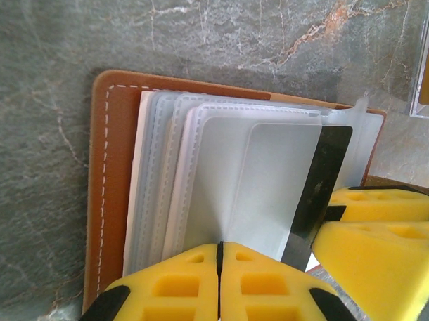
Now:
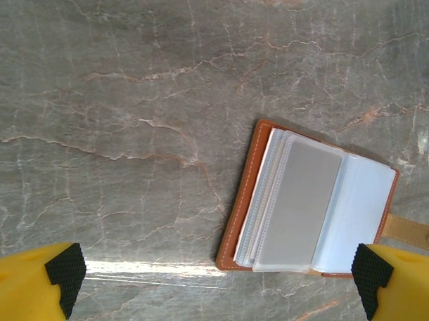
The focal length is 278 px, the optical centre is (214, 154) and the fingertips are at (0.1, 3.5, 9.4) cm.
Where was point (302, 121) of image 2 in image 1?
[188, 48]
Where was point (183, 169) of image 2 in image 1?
out of view
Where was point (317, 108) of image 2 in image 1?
[223, 7]
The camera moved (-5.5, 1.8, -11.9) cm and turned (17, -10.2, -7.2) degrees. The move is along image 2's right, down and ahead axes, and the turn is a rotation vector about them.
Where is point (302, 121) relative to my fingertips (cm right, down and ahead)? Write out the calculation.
In image 1: (188, 48)
Lens distortion: small
With the camera's turn undone = (188, 48) rotated by (-17, 10.2, 7.2) degrees = (246, 136)
Parallax in x = 246 - 302 = -56 px
Pixels from centre = 246 - 214 = 32 px
Depth = (focal length · move right - pixels from centre · move ahead) / parallax = (278 · (-5.5) - 32 · (-11.9)) / (-56) = (-1529 - (-380.8)) / (-56) = -1148.2 / (-56) = 20.5 cm
Right of the camera = (x - centre x) · depth / focal length = (302 - 214) · 20.5 / 278 = 6.5 cm
Down from the camera = (y - centre y) · depth / focal length = (121 - 154) · 20.5 / 278 = -2.4 cm
Offset = (right, down, depth) - fingertips = (6.5, -2.4, 20.5) - (0.1, 3.5, 9.4) = (6.4, -5.9, 11.1) cm
Would the fingertips close on that exact spot? no
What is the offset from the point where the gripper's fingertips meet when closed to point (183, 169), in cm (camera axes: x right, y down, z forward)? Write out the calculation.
In image 1: out of view, so can't triangulate
Depth ≈ 16.7 cm
Right of the camera = (x - centre x) · depth / focal length = (183 - 214) · 16.7 / 278 = -1.9 cm
Down from the camera = (y - centre y) · depth / focal length = (169 - 154) · 16.7 / 278 = 0.9 cm
Offset = (right, down, depth) - fingertips = (-1.9, 0.9, 16.7) - (0.1, 3.5, 9.4) = (-2.0, -2.6, 7.3) cm
Would the fingertips close on that exact spot? no
